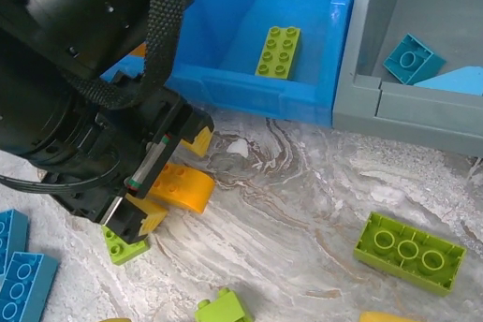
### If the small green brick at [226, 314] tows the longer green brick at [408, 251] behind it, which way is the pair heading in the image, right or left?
left

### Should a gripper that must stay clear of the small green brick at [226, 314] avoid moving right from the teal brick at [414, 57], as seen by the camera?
no

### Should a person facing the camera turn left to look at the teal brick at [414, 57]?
yes

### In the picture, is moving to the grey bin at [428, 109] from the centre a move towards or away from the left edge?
away from

